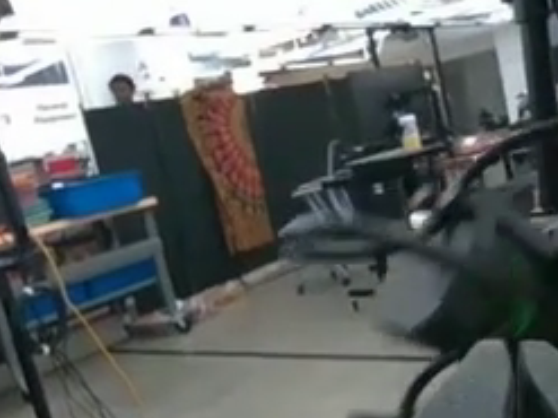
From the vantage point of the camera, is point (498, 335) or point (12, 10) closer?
point (498, 335)

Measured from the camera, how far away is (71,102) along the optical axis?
5.44m

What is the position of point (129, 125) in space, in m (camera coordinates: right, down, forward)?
(-0.996, -0.578, 5.520)

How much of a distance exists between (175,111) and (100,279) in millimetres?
1380

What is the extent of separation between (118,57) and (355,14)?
5.586 ft

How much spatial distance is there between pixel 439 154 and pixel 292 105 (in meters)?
1.72

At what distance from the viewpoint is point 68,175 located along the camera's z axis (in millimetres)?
5219

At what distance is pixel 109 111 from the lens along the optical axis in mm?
5449

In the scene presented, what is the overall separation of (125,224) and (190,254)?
578mm

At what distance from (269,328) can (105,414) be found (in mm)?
1346

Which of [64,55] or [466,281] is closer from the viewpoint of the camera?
[466,281]

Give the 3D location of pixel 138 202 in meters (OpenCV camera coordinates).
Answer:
(-0.895, -0.038, 5.240)

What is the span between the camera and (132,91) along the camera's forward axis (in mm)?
5577

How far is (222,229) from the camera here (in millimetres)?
5922

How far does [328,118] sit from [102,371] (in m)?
2.49

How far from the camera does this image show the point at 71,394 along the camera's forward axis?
4.21m

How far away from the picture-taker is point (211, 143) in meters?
5.89

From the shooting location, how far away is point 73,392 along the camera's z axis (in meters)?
4.24

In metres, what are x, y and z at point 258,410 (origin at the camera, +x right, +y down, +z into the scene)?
(-0.084, 0.943, 3.496)

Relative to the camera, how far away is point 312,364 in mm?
3960

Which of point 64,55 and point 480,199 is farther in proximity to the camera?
point 64,55
